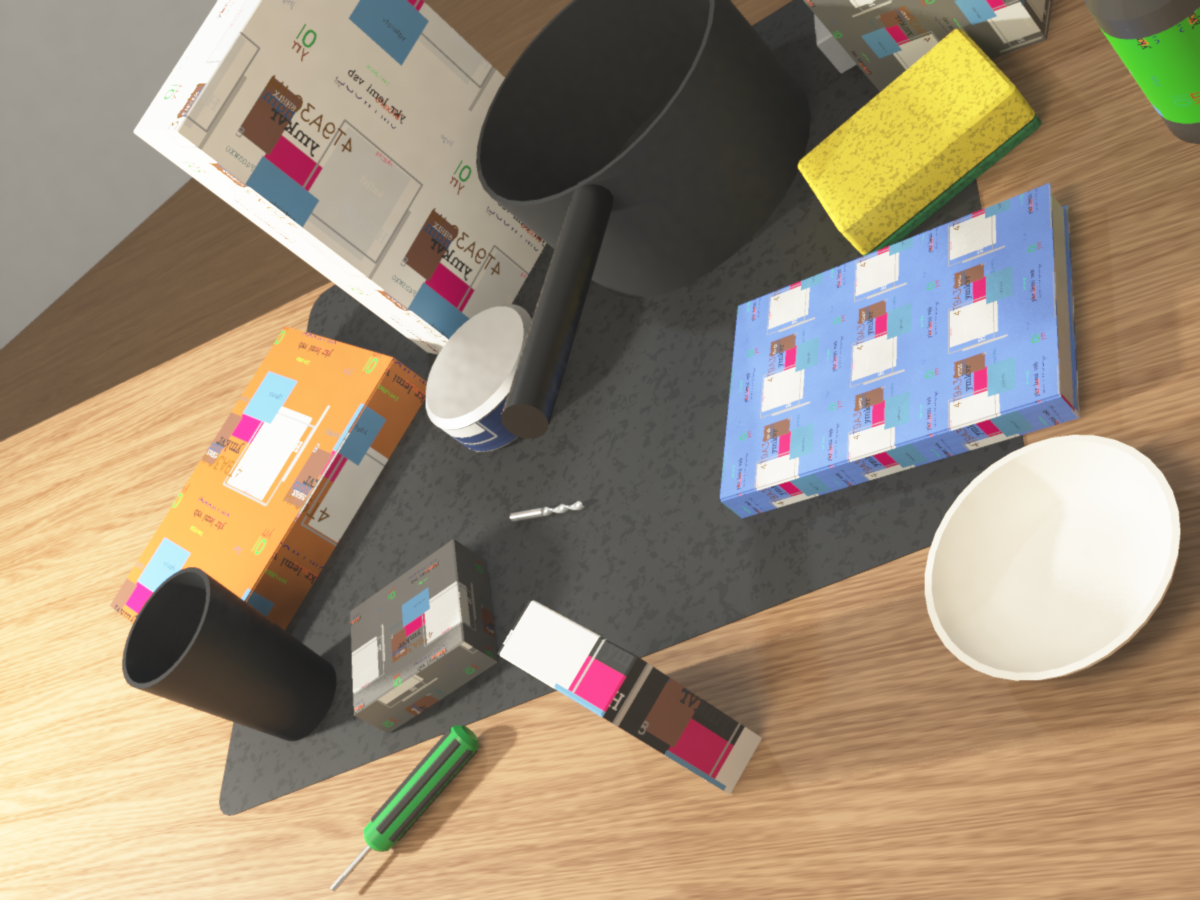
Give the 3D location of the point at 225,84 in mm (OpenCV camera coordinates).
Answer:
(-201, -197, 841)

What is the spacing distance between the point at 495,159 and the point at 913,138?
262 millimetres

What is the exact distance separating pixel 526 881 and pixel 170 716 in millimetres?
367

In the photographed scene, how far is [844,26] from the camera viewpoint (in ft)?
2.64

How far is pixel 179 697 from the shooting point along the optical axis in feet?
2.76

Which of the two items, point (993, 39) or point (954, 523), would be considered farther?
point (993, 39)

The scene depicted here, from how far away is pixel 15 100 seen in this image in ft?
11.29

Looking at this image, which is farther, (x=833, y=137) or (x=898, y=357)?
(x=833, y=137)

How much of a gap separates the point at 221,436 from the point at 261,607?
16.9 centimetres

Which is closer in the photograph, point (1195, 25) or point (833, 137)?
point (1195, 25)

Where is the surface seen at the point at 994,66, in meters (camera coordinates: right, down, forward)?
(0.189, -0.184, 0.751)

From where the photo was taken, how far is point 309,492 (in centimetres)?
95.7

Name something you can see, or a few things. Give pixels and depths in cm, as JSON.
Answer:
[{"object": "sponge", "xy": [918, 144], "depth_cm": 75.7}, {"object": "box", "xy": [422, 637], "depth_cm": 82.2}]

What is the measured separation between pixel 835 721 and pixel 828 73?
40.1 cm

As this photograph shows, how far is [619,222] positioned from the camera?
0.83 m

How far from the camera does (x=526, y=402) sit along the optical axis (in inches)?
27.44

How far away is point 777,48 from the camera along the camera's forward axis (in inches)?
36.65

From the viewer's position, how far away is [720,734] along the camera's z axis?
0.66 m
